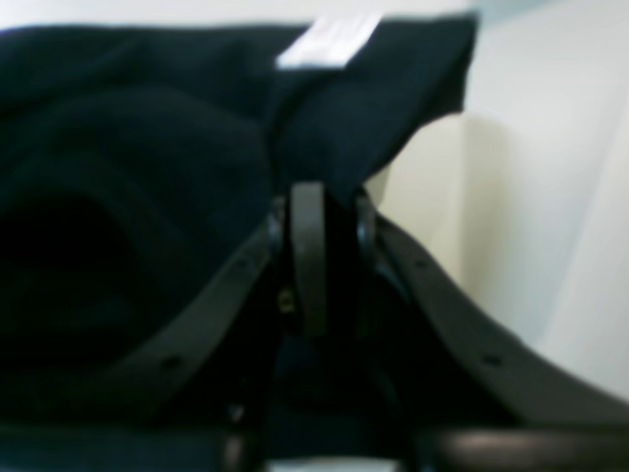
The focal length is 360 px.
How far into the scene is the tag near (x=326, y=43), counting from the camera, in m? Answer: 0.180 m
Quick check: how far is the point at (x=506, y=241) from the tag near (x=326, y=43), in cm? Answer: 14.8 cm
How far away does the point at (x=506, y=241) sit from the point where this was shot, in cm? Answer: 20.5 cm
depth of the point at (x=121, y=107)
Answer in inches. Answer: 6.4 in
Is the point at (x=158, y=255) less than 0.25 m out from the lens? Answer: Yes
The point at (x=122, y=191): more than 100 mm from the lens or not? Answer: Yes
